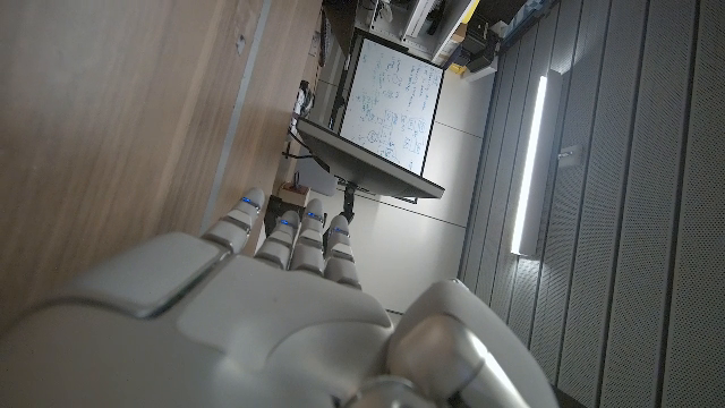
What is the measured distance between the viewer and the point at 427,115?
2.215 meters

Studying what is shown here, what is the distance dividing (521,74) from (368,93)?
1.367 m

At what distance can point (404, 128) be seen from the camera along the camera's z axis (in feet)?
7.145

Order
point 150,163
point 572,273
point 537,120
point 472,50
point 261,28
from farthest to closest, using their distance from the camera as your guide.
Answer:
point 472,50 > point 537,120 > point 572,273 > point 261,28 > point 150,163

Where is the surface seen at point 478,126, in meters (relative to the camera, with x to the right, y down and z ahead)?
(1.237, -0.791, 2.566)

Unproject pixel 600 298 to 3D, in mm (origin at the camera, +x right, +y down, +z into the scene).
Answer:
(1220, 410, 1259)

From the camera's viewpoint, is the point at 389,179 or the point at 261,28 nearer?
the point at 261,28

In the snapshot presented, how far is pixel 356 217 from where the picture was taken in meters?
2.343

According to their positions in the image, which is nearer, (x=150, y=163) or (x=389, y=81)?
(x=150, y=163)

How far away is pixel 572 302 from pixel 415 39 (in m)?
2.311

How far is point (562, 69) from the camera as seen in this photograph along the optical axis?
179.8 centimetres

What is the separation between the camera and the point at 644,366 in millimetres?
1050

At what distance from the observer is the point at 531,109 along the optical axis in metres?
1.998

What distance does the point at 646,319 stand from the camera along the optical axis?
3.535ft

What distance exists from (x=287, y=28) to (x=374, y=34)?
2.166 metres

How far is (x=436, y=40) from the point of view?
91.28 inches

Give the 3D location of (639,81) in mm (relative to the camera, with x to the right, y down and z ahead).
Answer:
(1462, -618, 1303)

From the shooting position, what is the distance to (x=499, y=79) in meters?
2.525

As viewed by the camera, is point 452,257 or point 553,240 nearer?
point 553,240

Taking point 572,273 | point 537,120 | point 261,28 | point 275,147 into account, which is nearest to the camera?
point 261,28

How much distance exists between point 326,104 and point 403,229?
4.102ft

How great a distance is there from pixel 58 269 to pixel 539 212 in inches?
81.36

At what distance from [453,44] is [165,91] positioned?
2631 millimetres
